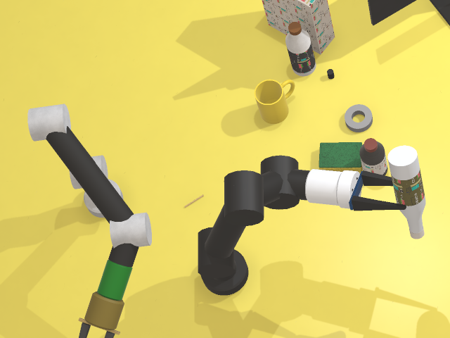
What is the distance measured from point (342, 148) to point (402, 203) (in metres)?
0.468

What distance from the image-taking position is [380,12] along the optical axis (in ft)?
11.752

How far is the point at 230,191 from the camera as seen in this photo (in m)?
3.126

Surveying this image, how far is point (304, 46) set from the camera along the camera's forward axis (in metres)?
3.597

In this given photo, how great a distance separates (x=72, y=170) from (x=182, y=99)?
2.079 ft

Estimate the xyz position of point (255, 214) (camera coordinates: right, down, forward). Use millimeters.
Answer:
(63, 93, 3116)

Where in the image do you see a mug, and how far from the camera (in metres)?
(273, 100), 3.692 metres

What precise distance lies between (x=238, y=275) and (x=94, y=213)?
394 millimetres

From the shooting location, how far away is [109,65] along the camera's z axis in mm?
3822

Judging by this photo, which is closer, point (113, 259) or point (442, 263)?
point (113, 259)

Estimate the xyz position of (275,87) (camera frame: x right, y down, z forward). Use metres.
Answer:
(0.120, -0.194, 3.639)

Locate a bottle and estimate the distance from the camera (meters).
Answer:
(408,186), 3.089 meters

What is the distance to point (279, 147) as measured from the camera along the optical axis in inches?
143.18

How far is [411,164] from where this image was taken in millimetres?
3052

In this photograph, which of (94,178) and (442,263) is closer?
(94,178)

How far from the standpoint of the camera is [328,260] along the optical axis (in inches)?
137.28

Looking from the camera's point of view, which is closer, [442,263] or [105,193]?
[105,193]

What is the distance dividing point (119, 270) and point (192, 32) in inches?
34.70

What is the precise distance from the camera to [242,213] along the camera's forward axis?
311.3 cm
